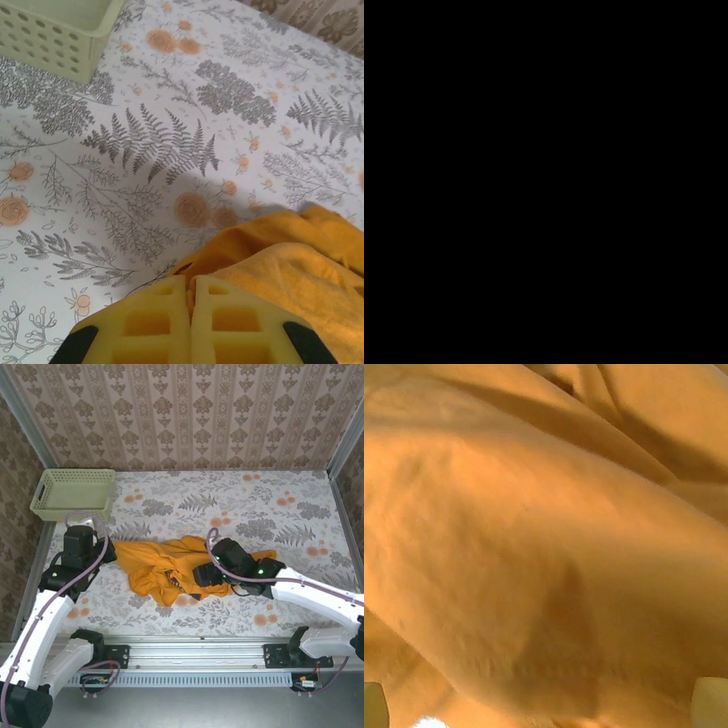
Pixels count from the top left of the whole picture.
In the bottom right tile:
The axial distance from the jaws to the shirt at 542,552 is 4 cm.
